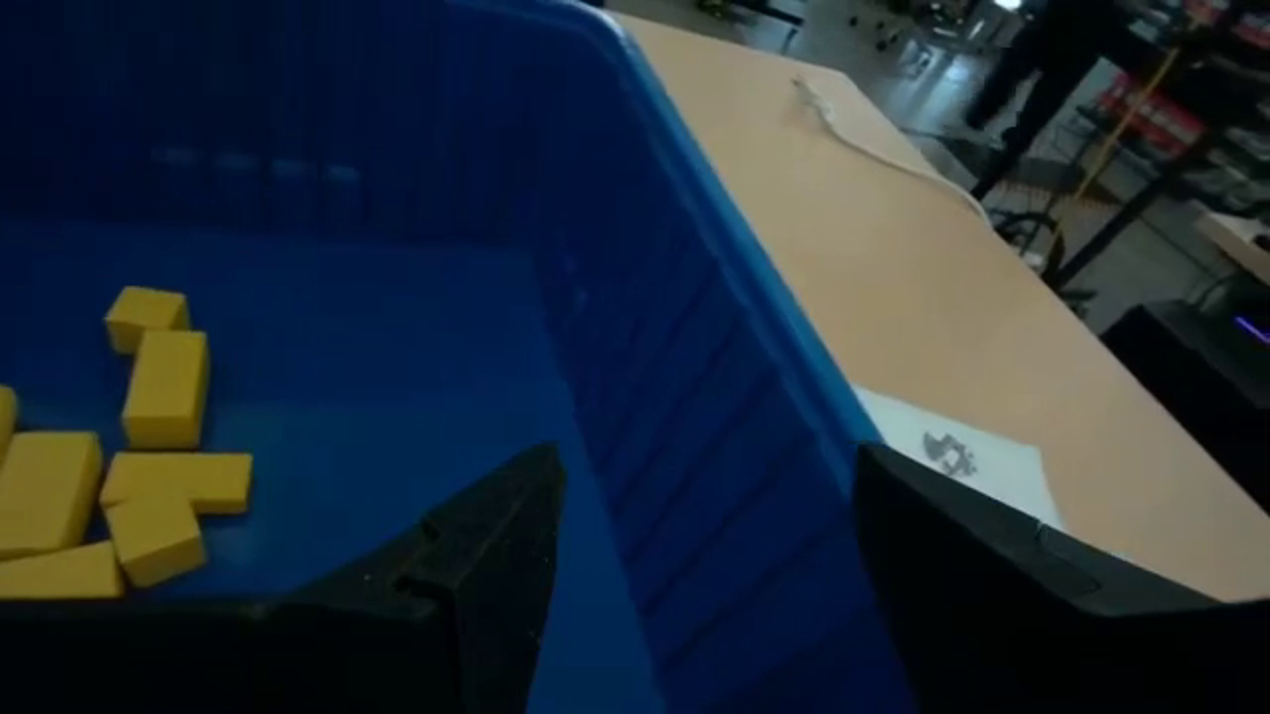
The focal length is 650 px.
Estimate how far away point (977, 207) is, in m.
1.048
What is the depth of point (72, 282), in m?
0.390
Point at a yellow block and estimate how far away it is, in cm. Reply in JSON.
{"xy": [165, 403], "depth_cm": 33.4}
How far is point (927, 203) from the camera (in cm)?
97.7
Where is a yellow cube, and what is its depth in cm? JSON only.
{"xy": [147, 308], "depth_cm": 36.8}
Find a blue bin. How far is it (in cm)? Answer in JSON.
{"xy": [407, 179], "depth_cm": 43.8}
